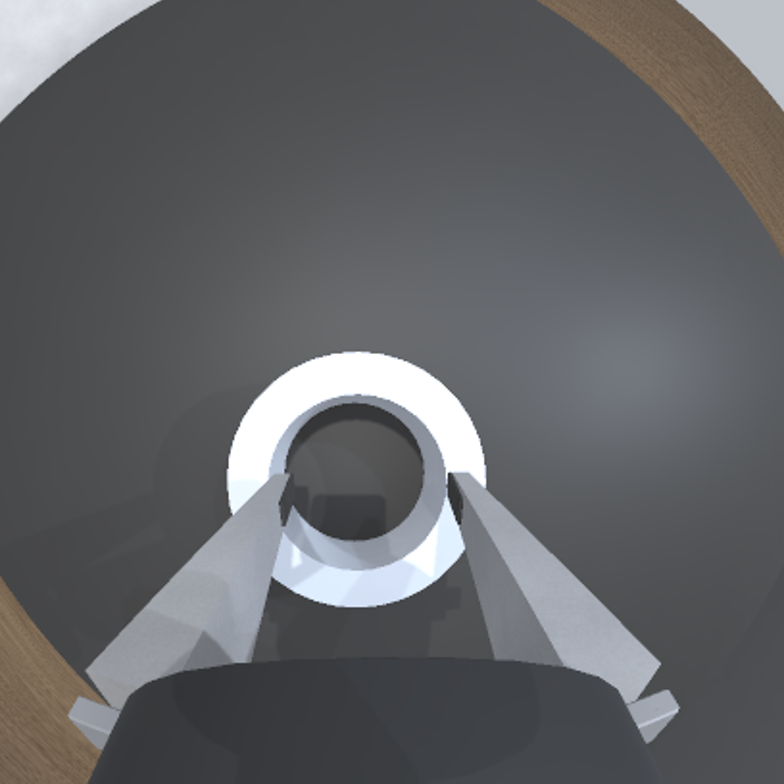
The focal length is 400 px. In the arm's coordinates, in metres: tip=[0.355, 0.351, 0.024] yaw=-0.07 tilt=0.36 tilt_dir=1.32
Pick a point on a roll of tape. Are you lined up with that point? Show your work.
Roll of tape: at (398, 548)
Spot straight below the gripper: (363, 469)
Error right in the picture ≈ 0.014 m
Error up in the picture ≈ -0.034 m
Picture right, in the arm's axes = (cos(yaw), sin(yaw)) = (cos(-0.07), sin(-0.07)) = (0.998, -0.070)
Picture up, in the arm's axes = (-sin(yaw), cos(yaw)) = (0.070, 0.998)
Move = error right × picture right + error up × picture up = 0.014 × (0.998, -0.070) + (-0.034) × (0.070, 0.998) = (0.012, -0.035) m
New position = tip + move = (0.355, 0.351) + (0.012, -0.035) = (0.367, 0.316) m
Distance to move = √(0.012² + (-0.035)²) = 0.037 m
Lined up (within 0.02 m)? 0.037 ≥ 0.02, so no
